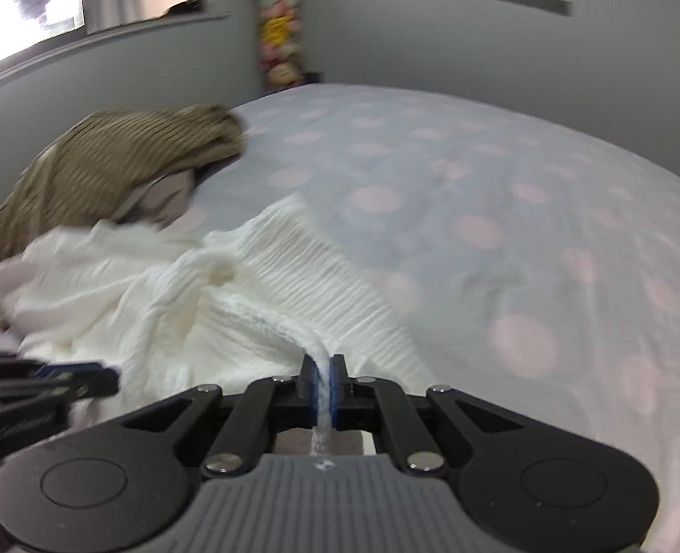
1. Would the surface at (168, 499) be farther from the viewpoint than the surface at (435, 271)?
1) Yes
2) No
2
2. Depth-wise, which is further back, the surface at (413, 297) or the surface at (324, 70)?
1) the surface at (413, 297)
2) the surface at (324, 70)
2
3. Not the pixel distance, the real one: how far is the surface at (168, 499) from the surface at (91, 349)?
1) 228 millimeters
2) 417 millimeters
3) 763 millimeters
1
4. How far is the surface at (484, 259) from where the picture was taken?
1) 352 millimeters
2) 588 millimeters
1
